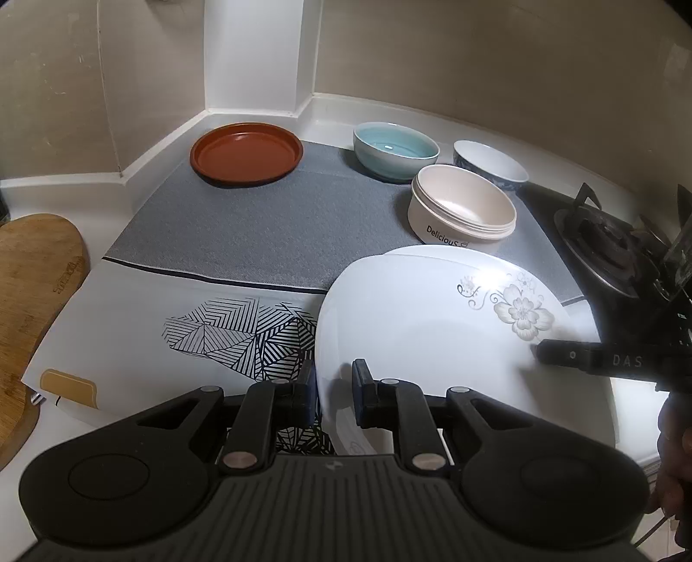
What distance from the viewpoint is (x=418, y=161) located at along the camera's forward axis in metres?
0.38

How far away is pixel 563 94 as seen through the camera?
1.487ft

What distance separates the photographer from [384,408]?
0.323ft

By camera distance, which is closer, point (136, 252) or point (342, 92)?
point (136, 252)

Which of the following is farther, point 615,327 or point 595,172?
point 595,172

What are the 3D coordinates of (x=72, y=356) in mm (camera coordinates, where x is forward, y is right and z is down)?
(171, -193, 48)

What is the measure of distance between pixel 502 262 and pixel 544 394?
0.11 metres

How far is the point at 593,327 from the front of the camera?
250 millimetres

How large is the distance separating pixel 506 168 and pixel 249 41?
1.423 ft

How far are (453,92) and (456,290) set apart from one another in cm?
48.3

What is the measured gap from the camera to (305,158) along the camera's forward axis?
1.395ft

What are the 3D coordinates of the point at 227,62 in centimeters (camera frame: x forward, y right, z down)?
(37.7, -16.7, -34.3)

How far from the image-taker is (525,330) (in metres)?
0.22

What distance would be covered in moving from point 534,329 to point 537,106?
0.55 metres

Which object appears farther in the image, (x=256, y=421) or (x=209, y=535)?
(x=256, y=421)

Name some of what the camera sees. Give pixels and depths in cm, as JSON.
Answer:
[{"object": "grey mat", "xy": [260, 225], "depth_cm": 32.0}, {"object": "patterned white mat", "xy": [143, 320], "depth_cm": 21.6}]

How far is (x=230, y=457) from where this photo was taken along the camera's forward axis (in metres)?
0.06

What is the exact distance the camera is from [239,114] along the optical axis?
435 millimetres
